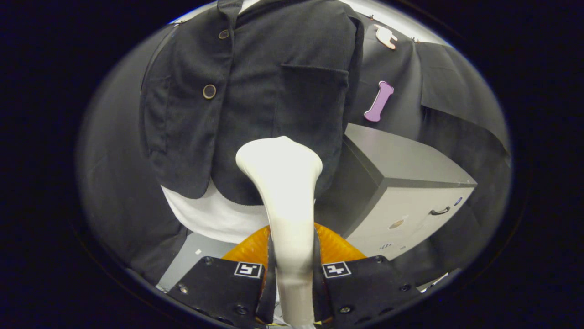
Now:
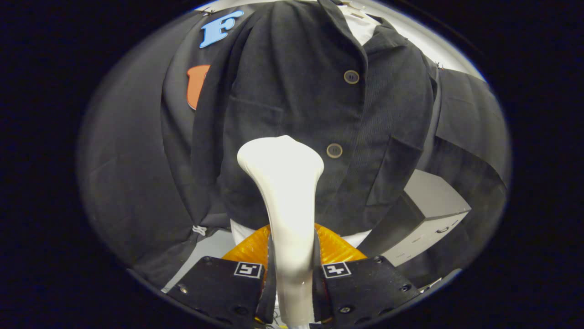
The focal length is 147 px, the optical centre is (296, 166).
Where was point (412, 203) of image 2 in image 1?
[361, 163]
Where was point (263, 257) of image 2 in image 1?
on the gripper
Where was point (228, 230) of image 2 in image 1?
hidden
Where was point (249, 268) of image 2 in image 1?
on the gripper
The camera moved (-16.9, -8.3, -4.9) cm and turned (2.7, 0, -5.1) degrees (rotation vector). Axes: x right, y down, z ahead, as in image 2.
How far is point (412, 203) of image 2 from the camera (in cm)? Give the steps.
In image 1: (361, 163)
Lens distortion: too large to triangulate
Depth by eye: about 24.1 cm
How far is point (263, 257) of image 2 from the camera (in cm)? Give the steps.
In image 1: it moves with the camera, so can't triangulate
Depth by eye: about 8.2 cm
